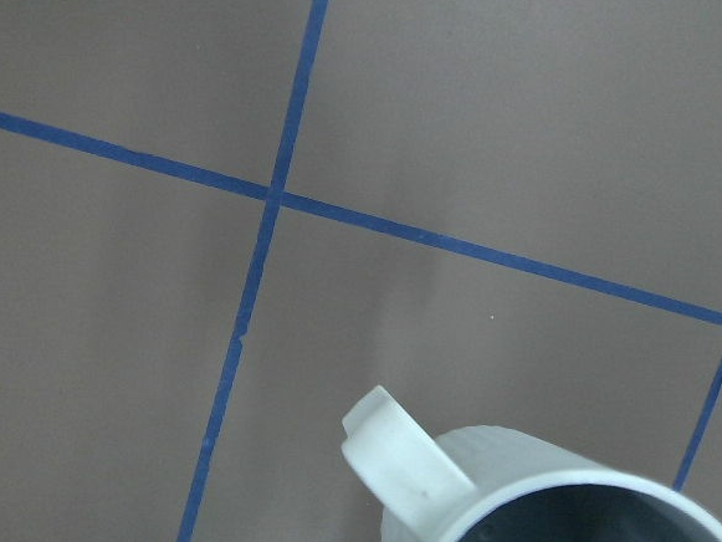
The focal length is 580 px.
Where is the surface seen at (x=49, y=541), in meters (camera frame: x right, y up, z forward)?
(-0.224, -0.195, 0.408)

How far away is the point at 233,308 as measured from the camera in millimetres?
404

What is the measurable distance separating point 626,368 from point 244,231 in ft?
1.050

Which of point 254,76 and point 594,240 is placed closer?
point 254,76

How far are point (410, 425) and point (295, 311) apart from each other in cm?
26.9

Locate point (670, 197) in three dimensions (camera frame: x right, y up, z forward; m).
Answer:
(0.238, 0.057, 0.446)

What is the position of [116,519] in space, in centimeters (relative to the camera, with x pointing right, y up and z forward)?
(-17.8, -18.0, 41.4)

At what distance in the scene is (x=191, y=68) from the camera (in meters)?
0.375

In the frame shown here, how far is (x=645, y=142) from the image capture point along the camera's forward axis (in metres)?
0.436

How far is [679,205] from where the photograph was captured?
44.9 centimetres

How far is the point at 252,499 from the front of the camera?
0.429m

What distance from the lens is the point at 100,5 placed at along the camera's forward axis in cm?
36.0

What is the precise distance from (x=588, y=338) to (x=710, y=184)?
0.498 feet

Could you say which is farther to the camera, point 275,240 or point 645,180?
point 645,180

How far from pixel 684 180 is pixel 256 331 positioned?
13.52 inches

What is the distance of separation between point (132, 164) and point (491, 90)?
0.821 feet

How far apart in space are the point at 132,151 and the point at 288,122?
104 mm

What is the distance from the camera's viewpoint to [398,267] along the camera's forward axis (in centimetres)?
41.9

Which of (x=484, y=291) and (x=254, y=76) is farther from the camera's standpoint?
(x=484, y=291)

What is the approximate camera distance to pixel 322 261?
1.342ft

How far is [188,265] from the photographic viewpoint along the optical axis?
394 millimetres
